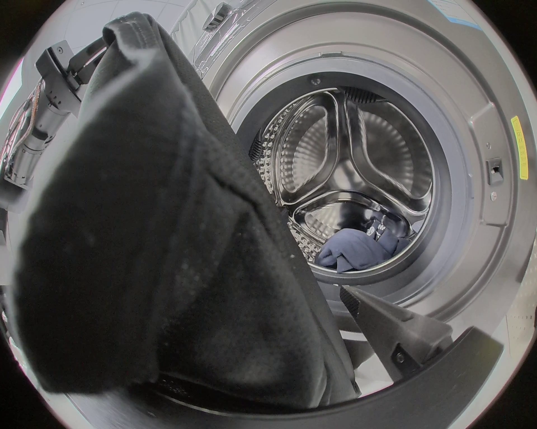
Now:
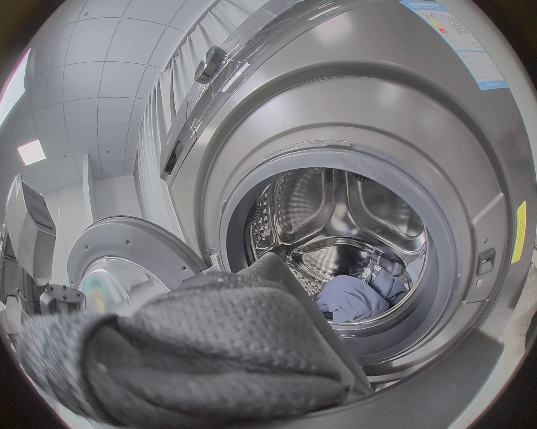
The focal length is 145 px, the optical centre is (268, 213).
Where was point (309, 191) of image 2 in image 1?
[313, 149]
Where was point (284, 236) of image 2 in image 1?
[287, 196]
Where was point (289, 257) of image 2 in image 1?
[292, 218]
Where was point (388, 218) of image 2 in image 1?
[393, 176]
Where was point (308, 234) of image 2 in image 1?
[311, 191]
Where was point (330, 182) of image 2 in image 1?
[333, 137]
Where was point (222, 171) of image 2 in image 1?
[226, 102]
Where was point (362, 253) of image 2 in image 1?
[366, 213]
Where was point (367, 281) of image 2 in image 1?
[372, 238]
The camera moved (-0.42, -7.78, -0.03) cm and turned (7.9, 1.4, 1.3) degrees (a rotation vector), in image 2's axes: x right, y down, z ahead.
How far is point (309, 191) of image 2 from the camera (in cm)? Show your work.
Same point in image 1: (313, 149)
Lens distortion: too large to triangulate
Depth ≈ 43.4 cm
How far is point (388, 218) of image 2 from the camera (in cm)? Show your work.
Same point in image 1: (393, 176)
Lens distortion: too large to triangulate
Depth ≈ 31.1 cm
